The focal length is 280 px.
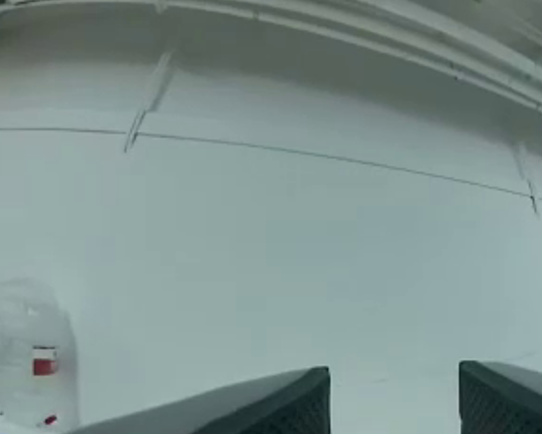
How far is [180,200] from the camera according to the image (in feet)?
4.37

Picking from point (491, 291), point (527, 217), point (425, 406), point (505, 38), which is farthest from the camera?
point (505, 38)

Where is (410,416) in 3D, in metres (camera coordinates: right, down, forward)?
(0.524, 0.868, 0.954)

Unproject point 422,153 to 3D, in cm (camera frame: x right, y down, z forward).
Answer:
(86.8, -39.8, 151.0)

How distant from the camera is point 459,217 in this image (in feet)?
4.37

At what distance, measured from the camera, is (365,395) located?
1.01 metres

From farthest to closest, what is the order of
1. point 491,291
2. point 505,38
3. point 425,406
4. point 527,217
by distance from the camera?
point 505,38 > point 527,217 > point 491,291 > point 425,406

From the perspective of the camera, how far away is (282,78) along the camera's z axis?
168.1 centimetres

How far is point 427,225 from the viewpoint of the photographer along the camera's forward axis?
1310mm

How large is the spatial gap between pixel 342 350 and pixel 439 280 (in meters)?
0.59

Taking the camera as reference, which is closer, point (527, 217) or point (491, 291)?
point (491, 291)

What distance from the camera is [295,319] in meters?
1.14

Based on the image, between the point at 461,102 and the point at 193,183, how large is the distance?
189.8 cm

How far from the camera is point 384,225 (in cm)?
130.6

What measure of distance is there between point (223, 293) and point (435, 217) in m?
1.10

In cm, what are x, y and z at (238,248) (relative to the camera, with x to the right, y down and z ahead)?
(-13.6, 12.9, 125.5)

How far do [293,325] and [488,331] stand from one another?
99.2 centimetres

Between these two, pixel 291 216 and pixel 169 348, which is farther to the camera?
pixel 291 216

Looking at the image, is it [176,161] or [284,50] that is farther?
[284,50]

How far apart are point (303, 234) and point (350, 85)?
1058mm

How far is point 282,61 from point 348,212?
108.9 cm

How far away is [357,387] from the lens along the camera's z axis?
102.1 cm

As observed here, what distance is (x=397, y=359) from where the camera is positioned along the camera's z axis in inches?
41.63
